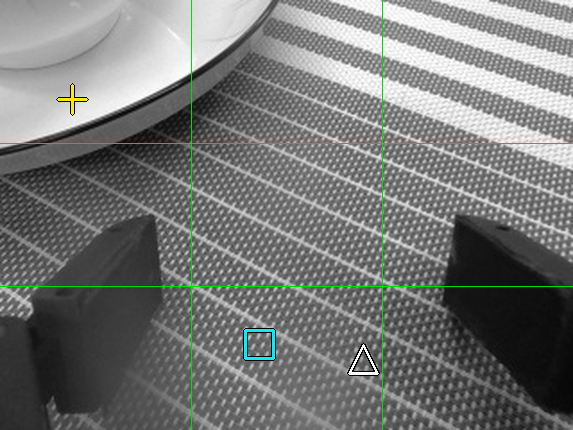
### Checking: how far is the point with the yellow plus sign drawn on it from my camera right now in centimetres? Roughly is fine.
13 centimetres.

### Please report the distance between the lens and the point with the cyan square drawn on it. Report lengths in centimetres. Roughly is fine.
10 centimetres.

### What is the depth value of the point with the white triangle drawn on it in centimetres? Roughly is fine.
10 centimetres.

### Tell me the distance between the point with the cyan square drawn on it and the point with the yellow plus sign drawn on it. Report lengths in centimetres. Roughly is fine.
10 centimetres.

